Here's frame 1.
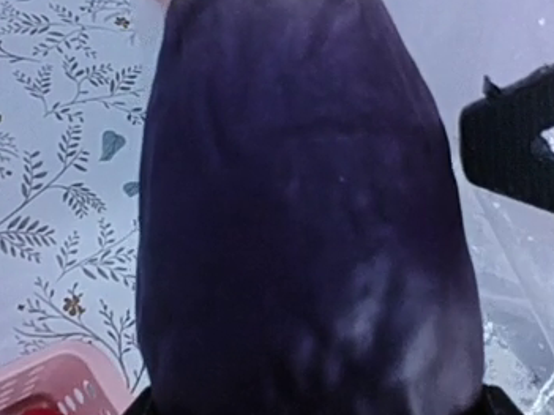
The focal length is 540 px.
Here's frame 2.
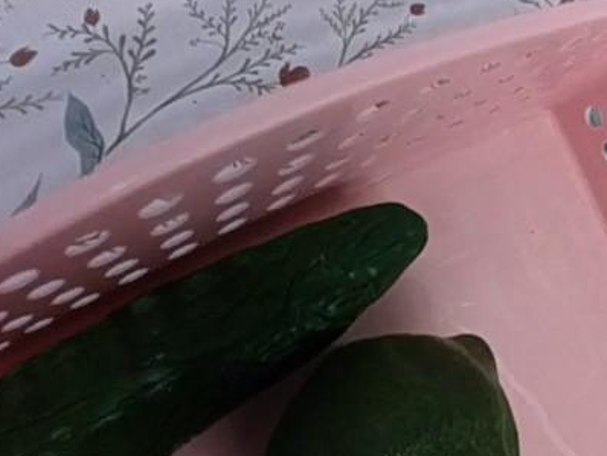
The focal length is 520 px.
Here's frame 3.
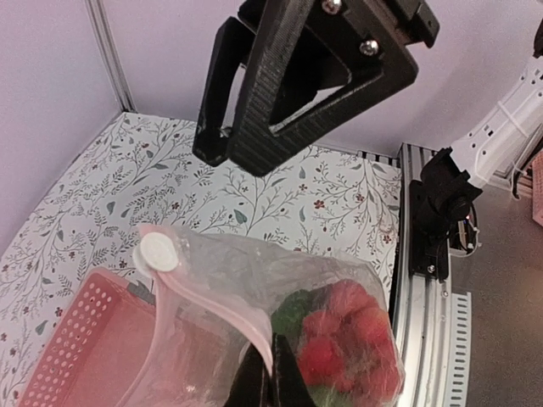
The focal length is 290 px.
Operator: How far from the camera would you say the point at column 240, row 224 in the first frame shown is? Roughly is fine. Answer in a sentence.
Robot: The distance from the camera to the point at column 240, row 224 in the first frame shown is 8 cm.
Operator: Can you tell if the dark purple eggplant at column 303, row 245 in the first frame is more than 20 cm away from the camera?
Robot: no
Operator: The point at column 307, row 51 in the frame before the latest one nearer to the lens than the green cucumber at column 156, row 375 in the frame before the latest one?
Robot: no
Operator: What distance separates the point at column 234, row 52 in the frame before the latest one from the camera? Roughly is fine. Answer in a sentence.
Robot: The distance between the lens and the point at column 234, row 52 in the frame before the latest one is 17 cm.
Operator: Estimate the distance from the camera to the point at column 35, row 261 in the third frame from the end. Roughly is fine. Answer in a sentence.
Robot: The point at column 35, row 261 in the third frame from the end is at a depth of 31 cm.
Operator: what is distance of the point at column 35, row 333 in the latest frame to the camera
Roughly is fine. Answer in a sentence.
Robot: The point at column 35, row 333 in the latest frame is at a depth of 33 cm.
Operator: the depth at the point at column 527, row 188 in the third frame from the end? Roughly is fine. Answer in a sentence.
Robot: The point at column 527, row 188 in the third frame from the end sits 10 cm from the camera.
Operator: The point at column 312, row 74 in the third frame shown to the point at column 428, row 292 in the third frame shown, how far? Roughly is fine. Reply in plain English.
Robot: Straight-line distance, the point at column 312, row 74 in the third frame shown to the point at column 428, row 292 in the third frame shown: 38 cm.
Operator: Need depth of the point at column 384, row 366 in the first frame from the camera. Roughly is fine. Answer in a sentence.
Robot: Along the camera's viewing axis, the point at column 384, row 366 in the first frame is 7 cm out.
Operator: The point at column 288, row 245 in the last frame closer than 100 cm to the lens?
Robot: yes
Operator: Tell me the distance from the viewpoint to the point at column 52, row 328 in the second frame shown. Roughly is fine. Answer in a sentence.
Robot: Along the camera's viewing axis, the point at column 52, row 328 in the second frame shown is 13 cm out.
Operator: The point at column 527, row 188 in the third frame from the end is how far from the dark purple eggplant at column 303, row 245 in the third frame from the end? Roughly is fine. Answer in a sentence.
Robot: In the real scene, the dark purple eggplant at column 303, row 245 in the third frame from the end and the point at column 527, row 188 in the third frame from the end are separated by 5 cm, point to point.
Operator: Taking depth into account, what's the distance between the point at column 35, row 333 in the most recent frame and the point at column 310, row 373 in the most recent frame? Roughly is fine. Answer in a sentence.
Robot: Going straight from the point at column 35, row 333 in the most recent frame to the point at column 310, row 373 in the most recent frame covers 44 cm.
